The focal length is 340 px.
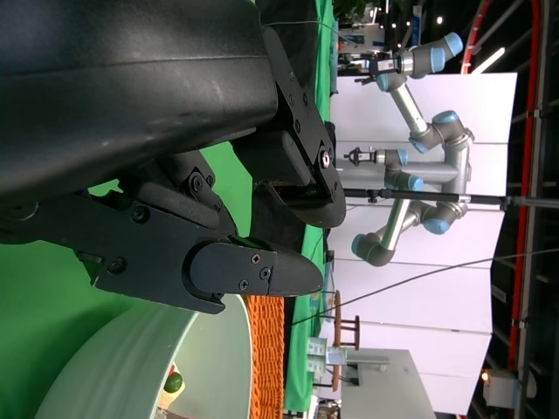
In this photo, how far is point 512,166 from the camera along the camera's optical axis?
475.9cm

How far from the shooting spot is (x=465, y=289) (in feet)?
7.134

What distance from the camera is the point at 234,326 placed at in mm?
344

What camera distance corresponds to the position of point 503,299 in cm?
498.0

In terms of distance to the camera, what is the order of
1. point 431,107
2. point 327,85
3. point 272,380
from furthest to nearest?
1. point 431,107
2. point 327,85
3. point 272,380

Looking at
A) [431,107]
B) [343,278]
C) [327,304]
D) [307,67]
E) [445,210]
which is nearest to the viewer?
[307,67]

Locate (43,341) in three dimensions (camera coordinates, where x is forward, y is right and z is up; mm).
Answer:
(200, -144, -78)

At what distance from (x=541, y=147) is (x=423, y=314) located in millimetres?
3052

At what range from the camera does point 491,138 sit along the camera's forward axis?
201.1cm

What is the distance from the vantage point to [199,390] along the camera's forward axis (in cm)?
33.8

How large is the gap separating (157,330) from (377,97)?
2.157 m

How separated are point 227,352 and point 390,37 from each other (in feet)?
22.886

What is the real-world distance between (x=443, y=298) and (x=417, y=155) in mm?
953

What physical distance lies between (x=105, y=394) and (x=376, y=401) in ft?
4.936

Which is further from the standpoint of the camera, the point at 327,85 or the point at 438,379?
the point at 438,379

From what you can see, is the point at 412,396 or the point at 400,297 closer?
the point at 412,396

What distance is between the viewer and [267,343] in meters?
0.536

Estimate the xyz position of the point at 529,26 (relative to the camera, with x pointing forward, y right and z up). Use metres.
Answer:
(4.421, 3.208, 2.409)

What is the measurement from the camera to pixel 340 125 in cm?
217.7

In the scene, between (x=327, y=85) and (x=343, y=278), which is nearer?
(x=327, y=85)

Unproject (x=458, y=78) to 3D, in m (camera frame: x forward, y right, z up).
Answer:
(1.955, 1.000, 0.764)

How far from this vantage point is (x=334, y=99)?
7.011ft

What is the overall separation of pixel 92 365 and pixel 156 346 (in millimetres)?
38
